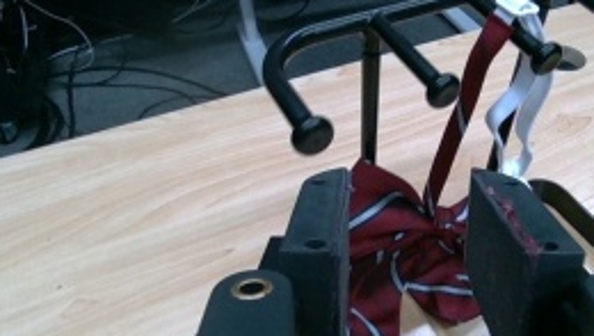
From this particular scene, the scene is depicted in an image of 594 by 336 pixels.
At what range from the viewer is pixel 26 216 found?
15.73 inches

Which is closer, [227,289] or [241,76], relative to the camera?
[227,289]

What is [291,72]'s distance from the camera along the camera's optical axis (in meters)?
1.640

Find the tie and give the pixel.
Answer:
[414,252]

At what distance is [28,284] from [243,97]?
0.762 ft

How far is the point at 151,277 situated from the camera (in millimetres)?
346

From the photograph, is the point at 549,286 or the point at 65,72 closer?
the point at 549,286

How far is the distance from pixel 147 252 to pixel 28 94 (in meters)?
1.337

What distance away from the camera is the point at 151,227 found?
378 millimetres

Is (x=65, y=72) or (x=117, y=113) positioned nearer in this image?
(x=117, y=113)

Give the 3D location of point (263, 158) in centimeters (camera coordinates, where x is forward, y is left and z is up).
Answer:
(41.9, 2.6, 0.7)

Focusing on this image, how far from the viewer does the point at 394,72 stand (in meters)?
0.490

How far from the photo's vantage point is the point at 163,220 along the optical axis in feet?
1.251

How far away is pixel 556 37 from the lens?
20.04 inches

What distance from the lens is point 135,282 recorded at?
344mm

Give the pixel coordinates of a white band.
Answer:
[517, 94]

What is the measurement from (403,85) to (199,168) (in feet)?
0.672

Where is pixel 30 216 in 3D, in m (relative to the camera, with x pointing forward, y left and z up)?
(0.399, 0.198, -0.037)

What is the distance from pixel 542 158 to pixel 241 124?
26.0cm
